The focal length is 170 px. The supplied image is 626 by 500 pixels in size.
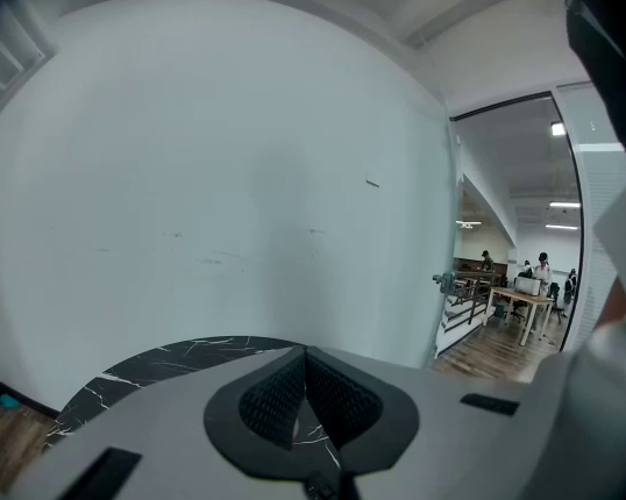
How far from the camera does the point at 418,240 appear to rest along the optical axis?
3.359 feet

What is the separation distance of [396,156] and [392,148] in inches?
1.93

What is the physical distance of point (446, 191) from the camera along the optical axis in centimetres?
117.5

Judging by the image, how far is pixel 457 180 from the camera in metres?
1.207

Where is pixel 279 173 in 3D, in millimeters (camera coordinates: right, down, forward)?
(-120, -285, 622)

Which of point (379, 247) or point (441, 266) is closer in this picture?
point (379, 247)

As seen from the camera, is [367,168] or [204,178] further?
[367,168]

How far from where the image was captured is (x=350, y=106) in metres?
0.735

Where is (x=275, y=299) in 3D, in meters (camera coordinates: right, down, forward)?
(-0.146, 0.191, 0.650)

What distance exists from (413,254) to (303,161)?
836mm

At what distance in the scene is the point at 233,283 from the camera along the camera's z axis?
0.578m

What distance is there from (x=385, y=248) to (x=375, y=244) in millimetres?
82

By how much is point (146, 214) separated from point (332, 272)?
0.735 metres

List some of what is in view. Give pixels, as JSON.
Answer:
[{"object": "glass doorway", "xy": [514, 307]}]

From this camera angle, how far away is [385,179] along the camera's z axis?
2.812 ft

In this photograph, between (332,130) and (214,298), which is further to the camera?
(332,130)

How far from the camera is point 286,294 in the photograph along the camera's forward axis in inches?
26.38

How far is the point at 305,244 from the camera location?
0.690 meters
